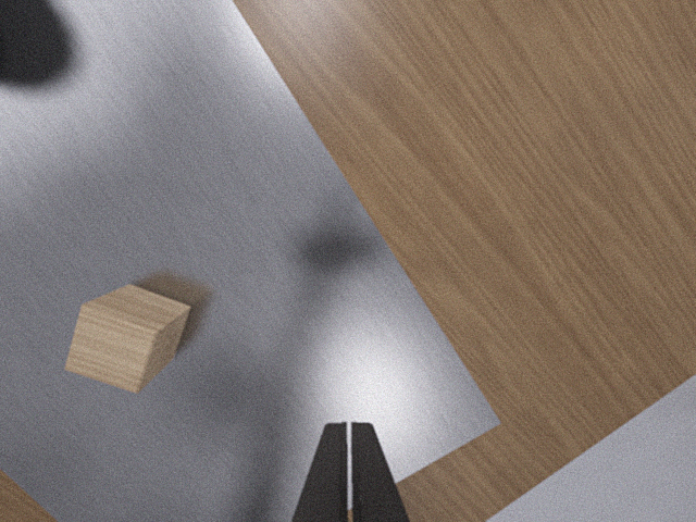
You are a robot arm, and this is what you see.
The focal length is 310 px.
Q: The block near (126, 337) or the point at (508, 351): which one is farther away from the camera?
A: The point at (508, 351)
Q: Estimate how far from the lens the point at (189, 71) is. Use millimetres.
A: Around 166 millimetres
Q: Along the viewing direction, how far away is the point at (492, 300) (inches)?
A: Around 7.8 inches
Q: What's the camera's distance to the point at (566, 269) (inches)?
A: Around 7.7 inches
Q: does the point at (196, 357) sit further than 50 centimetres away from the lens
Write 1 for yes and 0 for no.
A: 0
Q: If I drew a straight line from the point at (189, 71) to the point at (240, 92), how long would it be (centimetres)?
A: Around 2.8 centimetres
